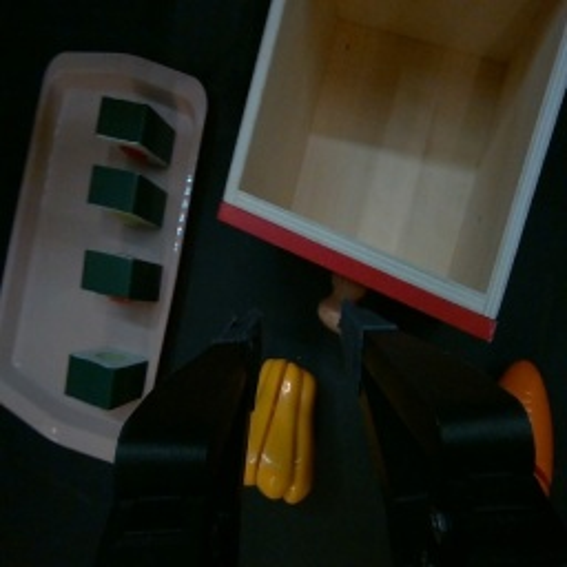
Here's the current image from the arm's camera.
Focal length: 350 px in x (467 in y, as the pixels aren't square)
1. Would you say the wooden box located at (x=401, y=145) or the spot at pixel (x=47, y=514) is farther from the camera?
the spot at pixel (x=47, y=514)
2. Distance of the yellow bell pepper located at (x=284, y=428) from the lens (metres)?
about 0.212 m
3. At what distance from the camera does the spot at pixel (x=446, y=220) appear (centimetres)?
about 21.3 cm
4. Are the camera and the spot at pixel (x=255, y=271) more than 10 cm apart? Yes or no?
yes
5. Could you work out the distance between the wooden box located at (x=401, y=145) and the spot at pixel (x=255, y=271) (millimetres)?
about 115 mm
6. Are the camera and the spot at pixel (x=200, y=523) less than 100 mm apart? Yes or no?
yes
